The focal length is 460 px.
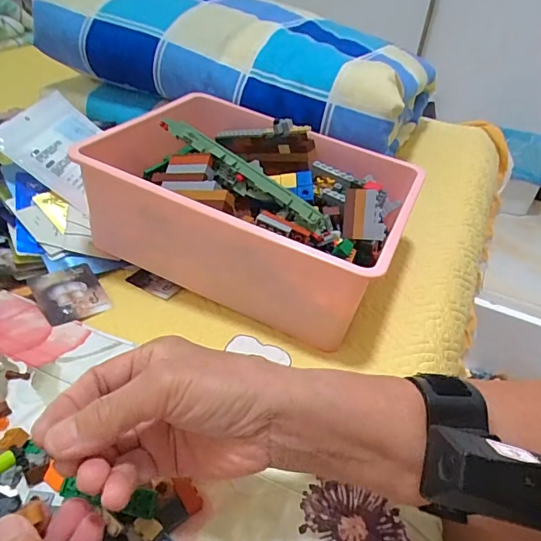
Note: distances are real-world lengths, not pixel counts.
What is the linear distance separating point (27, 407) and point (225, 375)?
0.678 feet

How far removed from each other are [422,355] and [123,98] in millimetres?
543

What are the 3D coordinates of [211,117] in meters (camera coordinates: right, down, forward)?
(-0.074, -0.191, 0.571)

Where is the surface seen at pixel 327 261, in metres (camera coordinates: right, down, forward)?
(0.045, -0.007, 0.360)

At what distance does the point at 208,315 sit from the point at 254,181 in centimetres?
13.6

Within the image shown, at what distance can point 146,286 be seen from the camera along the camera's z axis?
474 millimetres

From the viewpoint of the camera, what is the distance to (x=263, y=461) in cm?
23.5

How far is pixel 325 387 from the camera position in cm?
23.8

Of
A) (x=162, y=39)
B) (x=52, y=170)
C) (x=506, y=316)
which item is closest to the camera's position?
(x=52, y=170)

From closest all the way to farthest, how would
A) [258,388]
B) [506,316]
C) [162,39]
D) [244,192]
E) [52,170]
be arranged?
[258,388] < [244,192] < [52,170] < [162,39] < [506,316]

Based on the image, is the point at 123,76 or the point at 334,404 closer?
the point at 334,404

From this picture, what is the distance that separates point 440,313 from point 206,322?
0.24 meters

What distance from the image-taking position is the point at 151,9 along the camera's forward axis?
27.19 inches

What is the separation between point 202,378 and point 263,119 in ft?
1.33

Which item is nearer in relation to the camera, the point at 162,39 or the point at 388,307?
the point at 388,307

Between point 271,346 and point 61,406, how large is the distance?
0.676ft

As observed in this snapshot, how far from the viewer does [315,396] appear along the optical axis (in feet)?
0.76

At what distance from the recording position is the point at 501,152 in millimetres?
959

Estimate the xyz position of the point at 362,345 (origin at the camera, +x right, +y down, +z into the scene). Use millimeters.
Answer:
(88, 72, 433)

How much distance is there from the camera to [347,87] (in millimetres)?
537

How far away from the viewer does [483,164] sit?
80.9 centimetres

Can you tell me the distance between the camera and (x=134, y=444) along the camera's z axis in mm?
252

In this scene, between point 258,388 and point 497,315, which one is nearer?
point 258,388
